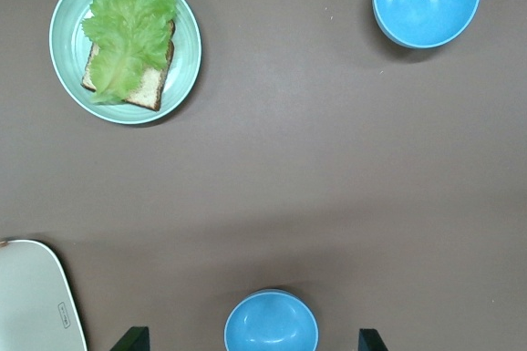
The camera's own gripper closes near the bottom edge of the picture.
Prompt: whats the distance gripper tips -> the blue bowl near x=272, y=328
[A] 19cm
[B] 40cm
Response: B

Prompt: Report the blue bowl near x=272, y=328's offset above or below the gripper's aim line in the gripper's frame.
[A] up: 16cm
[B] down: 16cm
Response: B

